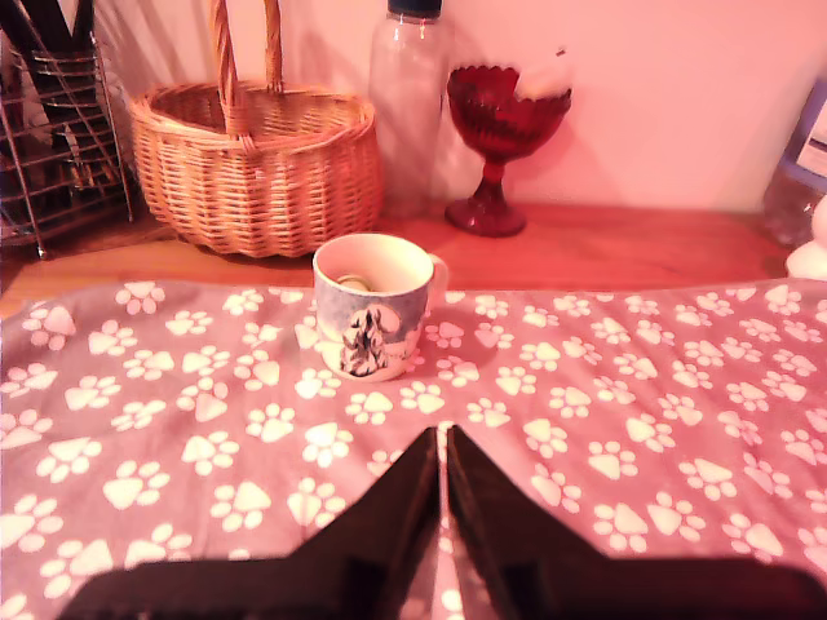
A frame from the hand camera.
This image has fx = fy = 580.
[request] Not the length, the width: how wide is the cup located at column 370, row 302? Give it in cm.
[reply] My estimate is 8.4 cm.
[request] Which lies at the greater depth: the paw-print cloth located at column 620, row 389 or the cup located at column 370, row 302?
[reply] The paw-print cloth is the farther one.
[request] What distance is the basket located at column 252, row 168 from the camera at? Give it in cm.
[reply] It's about 46.8 cm away.
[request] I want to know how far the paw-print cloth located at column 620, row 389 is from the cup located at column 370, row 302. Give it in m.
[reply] About 0.205 m apart.
